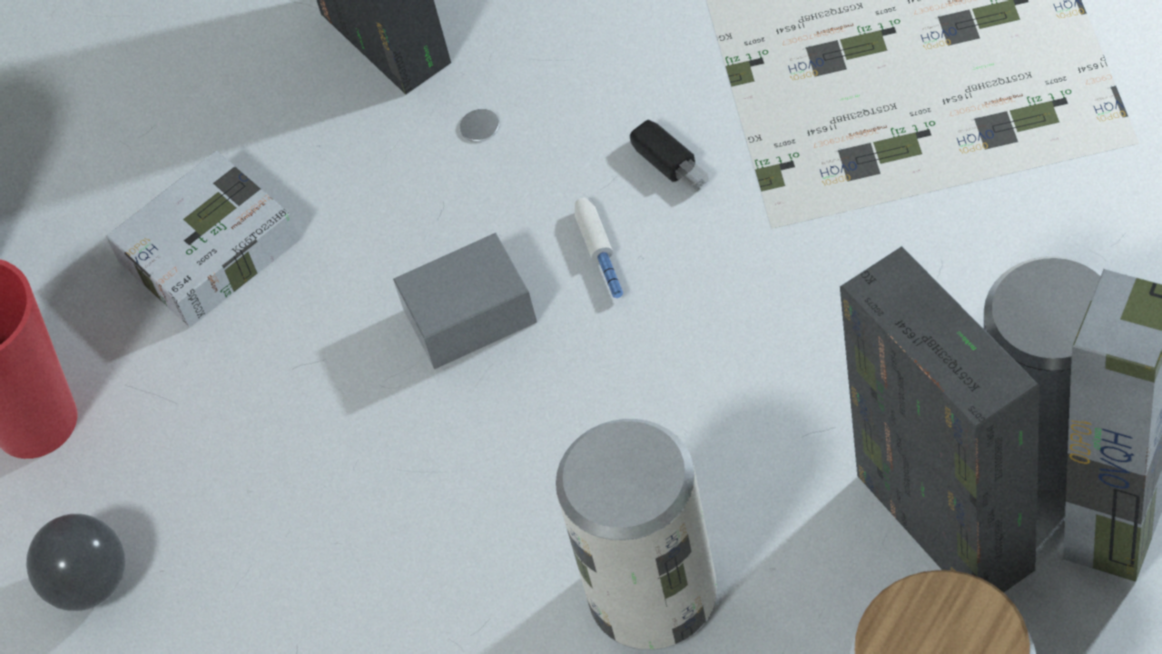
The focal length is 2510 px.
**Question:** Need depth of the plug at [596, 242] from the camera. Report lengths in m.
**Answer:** 1.39

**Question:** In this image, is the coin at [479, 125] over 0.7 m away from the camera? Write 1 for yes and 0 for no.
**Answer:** 1

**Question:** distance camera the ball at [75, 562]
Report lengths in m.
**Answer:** 1.28

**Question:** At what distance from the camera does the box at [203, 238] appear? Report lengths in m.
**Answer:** 1.42

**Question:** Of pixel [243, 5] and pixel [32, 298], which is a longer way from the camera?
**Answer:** pixel [243, 5]

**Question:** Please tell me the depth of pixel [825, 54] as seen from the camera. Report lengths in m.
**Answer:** 1.46

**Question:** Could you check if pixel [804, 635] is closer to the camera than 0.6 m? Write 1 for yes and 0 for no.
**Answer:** 0

